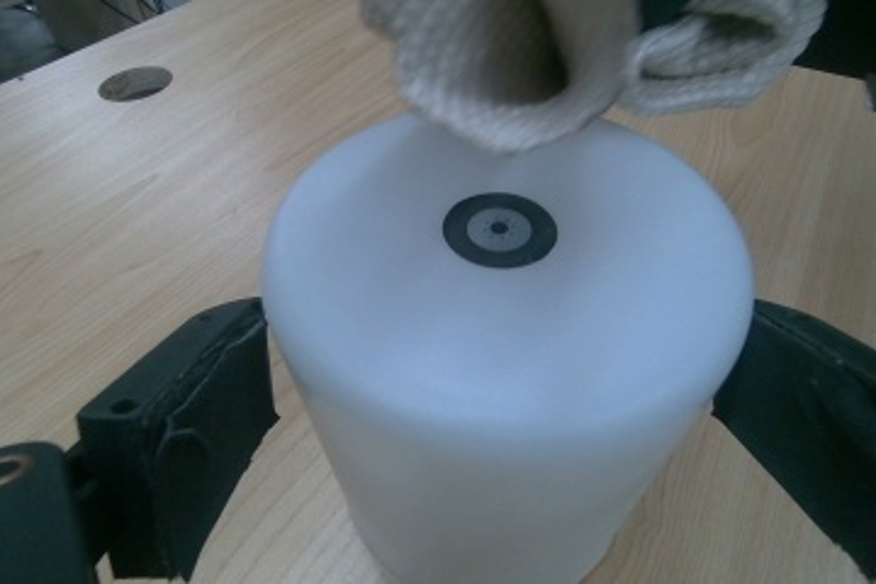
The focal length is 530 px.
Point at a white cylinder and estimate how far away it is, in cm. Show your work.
Position in the image: (509, 358)
Opposite edges: (283, 350), (738, 350)
Span in pixels = 738 - 283 = 455 px
True span ≈ 5.8 cm
Distance from the camera = focal length × true span / span in pixels = 530 × 5.8 / 455 = 6.8 cm
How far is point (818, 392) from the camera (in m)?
0.067
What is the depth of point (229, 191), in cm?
28.6
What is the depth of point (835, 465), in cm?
6.5
